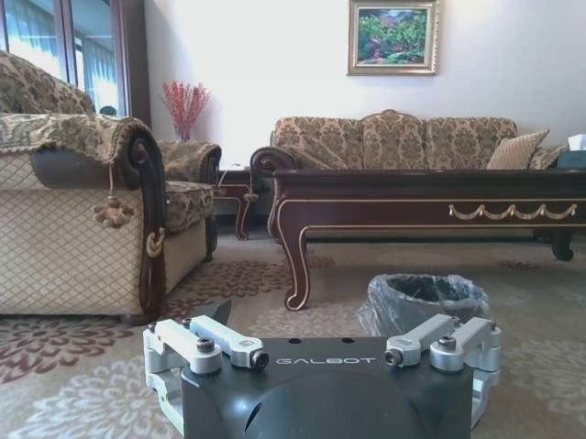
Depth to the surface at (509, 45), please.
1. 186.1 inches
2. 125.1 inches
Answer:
2
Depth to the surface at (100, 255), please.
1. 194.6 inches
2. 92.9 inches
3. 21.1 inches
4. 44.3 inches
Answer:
4
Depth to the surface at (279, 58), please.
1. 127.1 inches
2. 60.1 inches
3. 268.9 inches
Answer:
1
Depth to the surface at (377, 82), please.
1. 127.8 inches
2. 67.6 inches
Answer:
1
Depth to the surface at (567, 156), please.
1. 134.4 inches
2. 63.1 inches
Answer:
2
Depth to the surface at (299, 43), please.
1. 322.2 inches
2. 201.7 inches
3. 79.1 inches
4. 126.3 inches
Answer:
4
